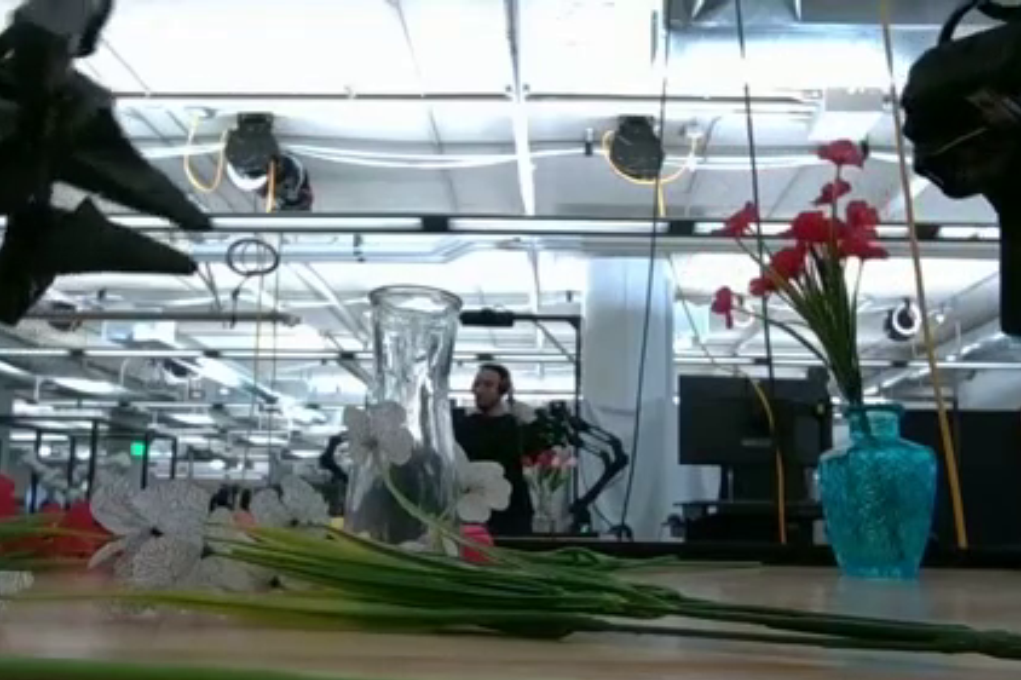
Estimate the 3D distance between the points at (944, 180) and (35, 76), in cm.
45.2
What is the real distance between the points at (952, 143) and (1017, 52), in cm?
10.8
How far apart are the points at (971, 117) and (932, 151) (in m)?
0.022
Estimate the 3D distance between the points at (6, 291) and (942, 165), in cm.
50.7
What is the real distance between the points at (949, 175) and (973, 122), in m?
0.039
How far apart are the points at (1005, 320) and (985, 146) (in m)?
0.100
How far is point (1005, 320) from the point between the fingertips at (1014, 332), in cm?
0.7
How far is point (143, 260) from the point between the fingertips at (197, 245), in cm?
2.9
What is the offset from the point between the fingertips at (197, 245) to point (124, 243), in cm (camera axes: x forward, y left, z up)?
-0.3, 3.9, 0.1
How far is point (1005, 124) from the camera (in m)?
0.344
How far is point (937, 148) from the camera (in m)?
0.406
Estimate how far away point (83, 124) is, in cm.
38.6
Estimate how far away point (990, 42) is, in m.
0.311
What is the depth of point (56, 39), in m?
0.340
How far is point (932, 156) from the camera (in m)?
0.414
